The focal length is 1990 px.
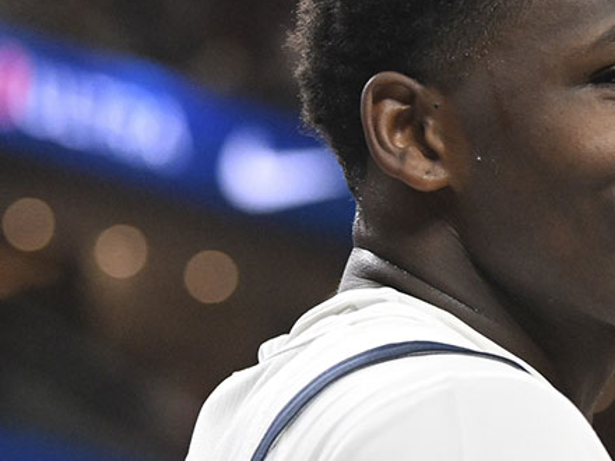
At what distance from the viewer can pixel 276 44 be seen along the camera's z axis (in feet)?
44.5

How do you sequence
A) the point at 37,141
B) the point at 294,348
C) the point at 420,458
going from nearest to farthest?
the point at 420,458
the point at 294,348
the point at 37,141

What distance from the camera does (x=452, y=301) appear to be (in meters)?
1.71

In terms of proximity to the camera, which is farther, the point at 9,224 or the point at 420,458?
the point at 9,224

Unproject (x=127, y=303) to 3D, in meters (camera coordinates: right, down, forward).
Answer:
(-1.40, 0.58, 15.80)

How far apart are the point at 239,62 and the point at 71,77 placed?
4.40 feet

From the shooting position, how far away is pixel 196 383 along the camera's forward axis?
46.8 ft

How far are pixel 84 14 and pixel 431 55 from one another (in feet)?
35.9

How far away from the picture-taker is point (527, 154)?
167 centimetres

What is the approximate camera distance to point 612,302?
65.8 inches

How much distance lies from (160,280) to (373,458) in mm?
14549

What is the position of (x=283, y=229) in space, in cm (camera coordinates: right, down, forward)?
(-16, 0, 1331)

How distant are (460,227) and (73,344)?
442 inches

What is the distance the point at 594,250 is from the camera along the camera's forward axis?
1665mm

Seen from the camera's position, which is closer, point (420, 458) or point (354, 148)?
point (420, 458)

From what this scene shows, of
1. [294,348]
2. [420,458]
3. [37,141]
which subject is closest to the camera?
[420,458]

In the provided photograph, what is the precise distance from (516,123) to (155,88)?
434 inches

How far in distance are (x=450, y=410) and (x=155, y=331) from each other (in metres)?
14.8

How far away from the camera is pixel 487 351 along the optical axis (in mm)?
1456

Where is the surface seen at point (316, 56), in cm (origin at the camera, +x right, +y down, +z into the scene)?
(1, -17, 195)

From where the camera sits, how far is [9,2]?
12.2 meters

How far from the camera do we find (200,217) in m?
14.2
